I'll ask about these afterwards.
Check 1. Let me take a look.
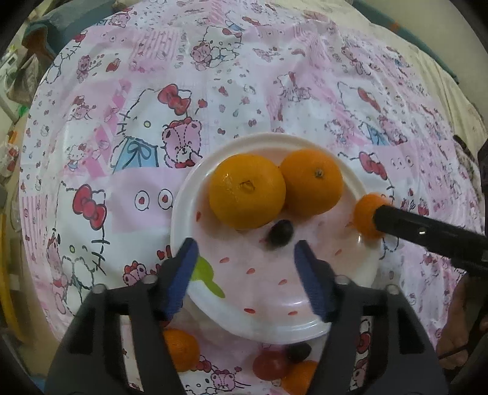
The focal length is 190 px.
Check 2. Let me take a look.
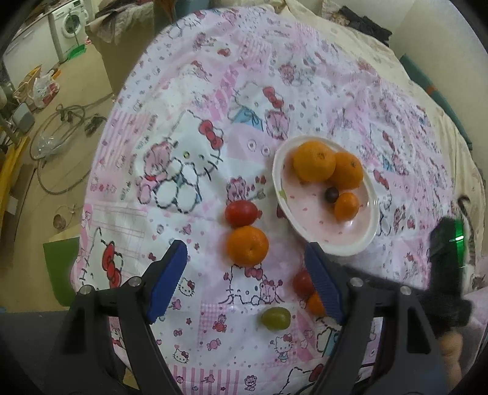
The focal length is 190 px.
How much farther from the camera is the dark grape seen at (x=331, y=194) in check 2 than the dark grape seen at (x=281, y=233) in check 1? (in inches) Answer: 3.7
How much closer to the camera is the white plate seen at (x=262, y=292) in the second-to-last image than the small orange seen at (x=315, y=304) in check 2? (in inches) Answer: 1.3
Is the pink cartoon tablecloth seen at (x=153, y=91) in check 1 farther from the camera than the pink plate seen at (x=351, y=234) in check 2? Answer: no
